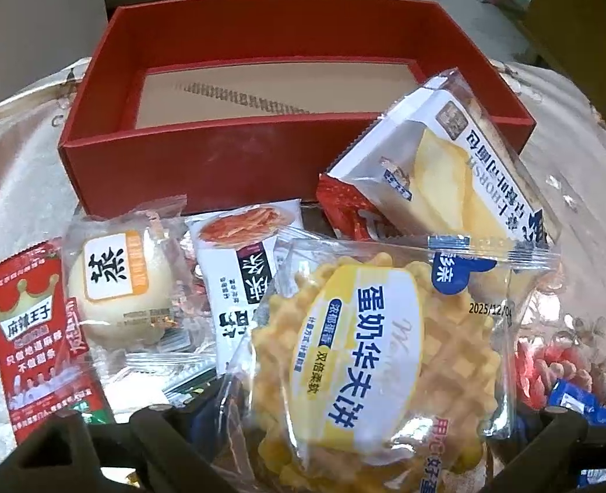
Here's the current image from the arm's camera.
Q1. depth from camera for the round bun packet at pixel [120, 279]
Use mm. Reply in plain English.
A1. Relative to the camera, the round bun packet at pixel [120, 279] sits at a depth of 191 millimetres.

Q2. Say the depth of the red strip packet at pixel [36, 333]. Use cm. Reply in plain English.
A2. The range from the camera to the red strip packet at pixel [36, 333] is 20.2 centimetres.

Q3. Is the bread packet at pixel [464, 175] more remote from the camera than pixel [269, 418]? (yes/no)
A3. yes

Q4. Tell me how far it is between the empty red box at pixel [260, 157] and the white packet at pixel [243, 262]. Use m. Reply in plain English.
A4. Straight-line distance, the empty red box at pixel [260, 157] to the white packet at pixel [243, 262]: 0.060 metres.

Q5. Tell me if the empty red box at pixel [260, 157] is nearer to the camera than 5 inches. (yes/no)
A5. no

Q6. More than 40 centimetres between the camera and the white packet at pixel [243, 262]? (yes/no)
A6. no

